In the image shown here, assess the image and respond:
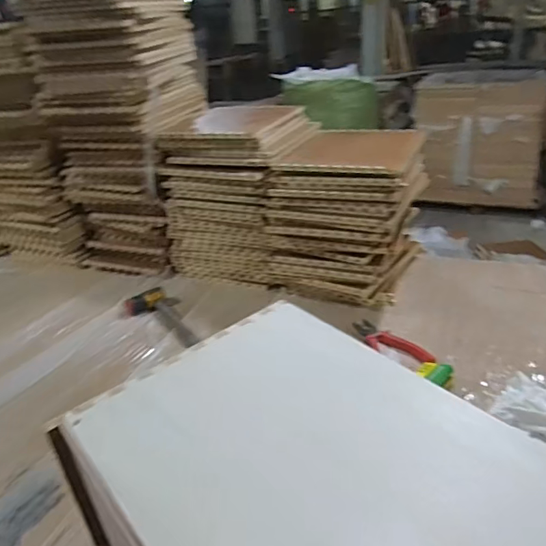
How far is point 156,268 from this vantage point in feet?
4.48

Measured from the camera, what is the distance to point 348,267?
3.651 ft

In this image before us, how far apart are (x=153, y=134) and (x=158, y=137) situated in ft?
0.04

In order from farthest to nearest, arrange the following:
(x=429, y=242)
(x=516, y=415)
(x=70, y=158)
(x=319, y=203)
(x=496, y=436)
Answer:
(x=429, y=242) > (x=70, y=158) > (x=319, y=203) > (x=516, y=415) > (x=496, y=436)

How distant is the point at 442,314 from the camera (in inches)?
43.24

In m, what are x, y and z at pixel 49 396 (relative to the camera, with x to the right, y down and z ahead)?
(-0.431, 0.238, 0.949)

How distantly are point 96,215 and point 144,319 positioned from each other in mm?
373

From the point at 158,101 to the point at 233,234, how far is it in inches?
14.12

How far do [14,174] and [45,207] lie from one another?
115mm

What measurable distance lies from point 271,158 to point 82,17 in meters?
0.50

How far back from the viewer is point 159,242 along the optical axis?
1359 millimetres

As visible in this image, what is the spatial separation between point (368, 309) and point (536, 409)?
16.93 inches

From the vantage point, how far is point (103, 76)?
1110mm

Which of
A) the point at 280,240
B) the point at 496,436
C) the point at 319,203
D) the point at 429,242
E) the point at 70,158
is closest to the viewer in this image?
the point at 496,436

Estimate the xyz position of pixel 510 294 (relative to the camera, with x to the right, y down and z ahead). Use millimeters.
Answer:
(544, 50, 1135)

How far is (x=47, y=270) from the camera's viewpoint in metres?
1.48

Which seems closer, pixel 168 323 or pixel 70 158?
pixel 168 323

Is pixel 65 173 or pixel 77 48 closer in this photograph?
pixel 77 48

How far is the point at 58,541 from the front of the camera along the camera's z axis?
686 mm

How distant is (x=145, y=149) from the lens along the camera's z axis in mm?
1209

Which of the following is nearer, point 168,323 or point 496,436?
point 496,436

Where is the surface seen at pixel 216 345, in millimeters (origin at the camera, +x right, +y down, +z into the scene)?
(-57, 74, 502)

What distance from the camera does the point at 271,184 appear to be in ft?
3.58
